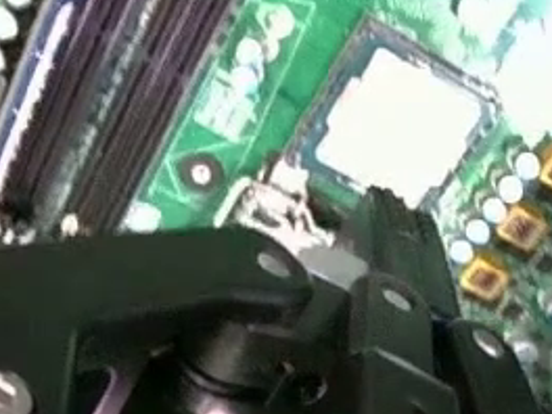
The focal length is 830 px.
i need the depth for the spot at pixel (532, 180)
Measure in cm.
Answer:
I'd say 21.9 cm.
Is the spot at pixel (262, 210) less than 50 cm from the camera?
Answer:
Yes.
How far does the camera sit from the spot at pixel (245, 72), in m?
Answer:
It's 0.214 m away.
